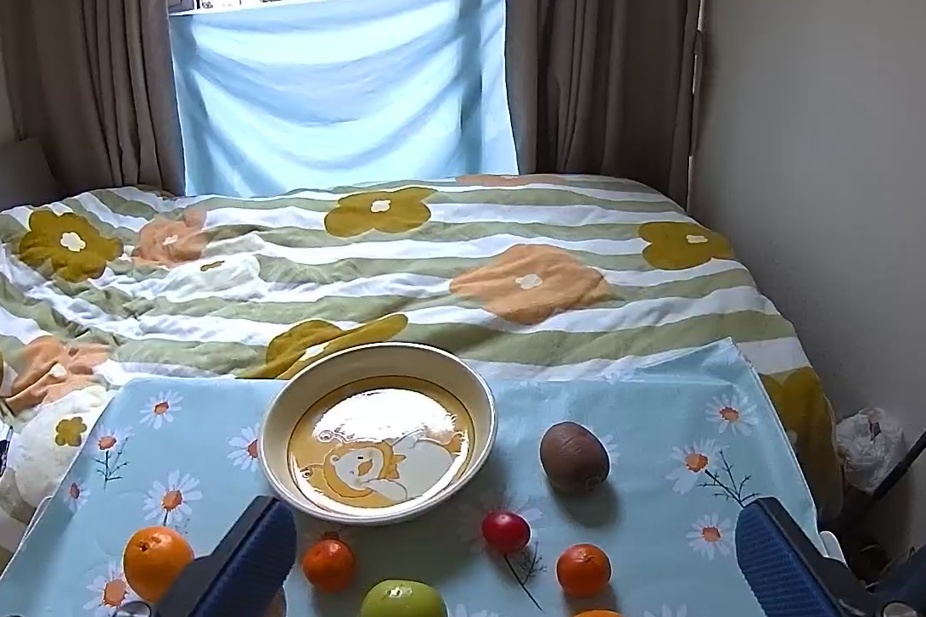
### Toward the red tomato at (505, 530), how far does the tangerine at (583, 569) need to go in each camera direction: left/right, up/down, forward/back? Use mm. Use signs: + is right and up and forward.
-51, 18, 29

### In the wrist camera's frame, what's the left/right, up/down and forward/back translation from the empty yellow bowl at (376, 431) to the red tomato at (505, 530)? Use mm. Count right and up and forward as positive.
113, -55, -91

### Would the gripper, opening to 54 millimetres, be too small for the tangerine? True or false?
false

